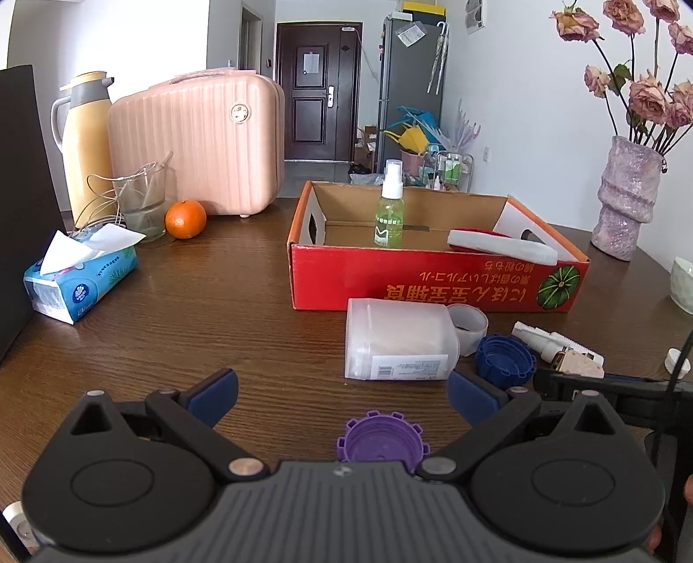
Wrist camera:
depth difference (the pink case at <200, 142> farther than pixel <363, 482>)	38.6 centimeters
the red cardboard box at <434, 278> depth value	30.0 centimeters
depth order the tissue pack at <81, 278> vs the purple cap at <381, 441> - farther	the tissue pack
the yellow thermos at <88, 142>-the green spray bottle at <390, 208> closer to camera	the green spray bottle
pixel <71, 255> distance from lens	25.1 centimeters
